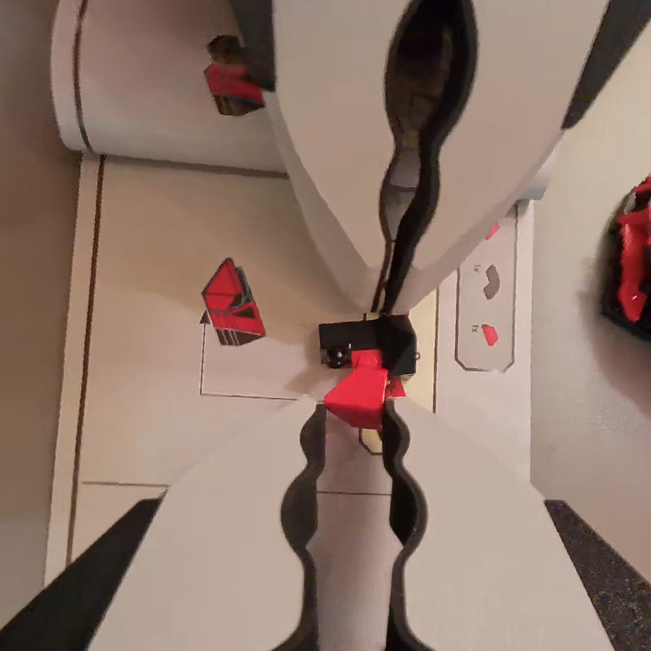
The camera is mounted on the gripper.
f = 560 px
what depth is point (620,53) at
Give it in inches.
4.6in
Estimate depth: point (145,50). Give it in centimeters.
15.3cm
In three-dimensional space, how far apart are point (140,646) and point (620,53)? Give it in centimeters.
13.0cm
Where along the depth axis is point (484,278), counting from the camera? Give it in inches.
6.5in
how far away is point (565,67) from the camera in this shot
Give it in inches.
4.6in
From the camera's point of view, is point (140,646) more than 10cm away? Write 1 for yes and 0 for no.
0
